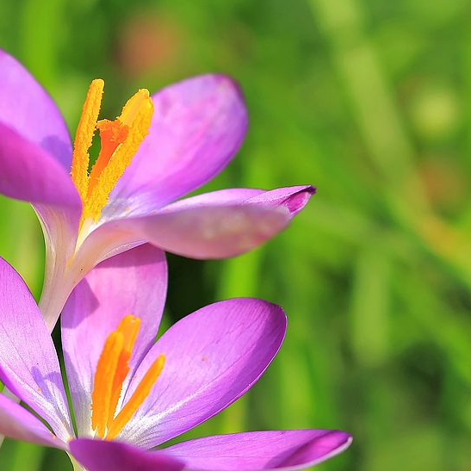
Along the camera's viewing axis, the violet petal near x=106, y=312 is 17.8 centimetres out.
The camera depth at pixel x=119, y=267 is 17.8 centimetres.
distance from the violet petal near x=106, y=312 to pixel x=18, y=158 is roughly 3.8 centimetres
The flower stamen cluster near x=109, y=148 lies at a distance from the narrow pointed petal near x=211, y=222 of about 3.9 centimetres.
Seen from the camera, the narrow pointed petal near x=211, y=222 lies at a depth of 14.1 centimetres.
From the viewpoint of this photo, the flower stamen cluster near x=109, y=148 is 17.6 centimetres away.
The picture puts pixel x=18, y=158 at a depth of 14.5 centimetres.
